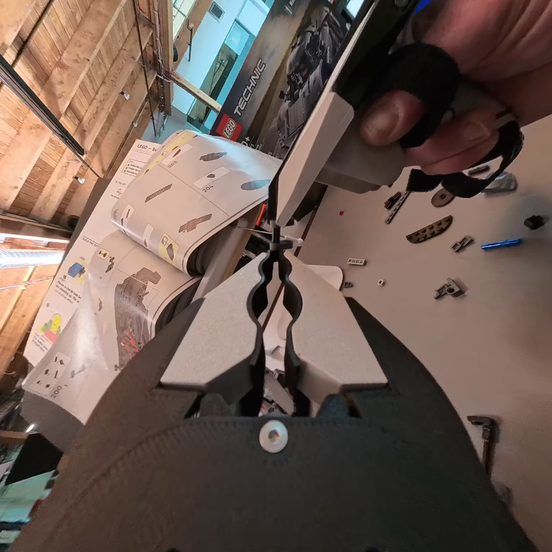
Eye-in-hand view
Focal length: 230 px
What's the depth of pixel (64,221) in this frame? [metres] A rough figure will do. 4.80
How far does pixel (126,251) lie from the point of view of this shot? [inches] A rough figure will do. 13
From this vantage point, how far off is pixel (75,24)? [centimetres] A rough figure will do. 333
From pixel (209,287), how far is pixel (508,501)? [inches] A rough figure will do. 12
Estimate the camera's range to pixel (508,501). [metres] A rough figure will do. 0.14
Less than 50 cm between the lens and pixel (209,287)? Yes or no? yes
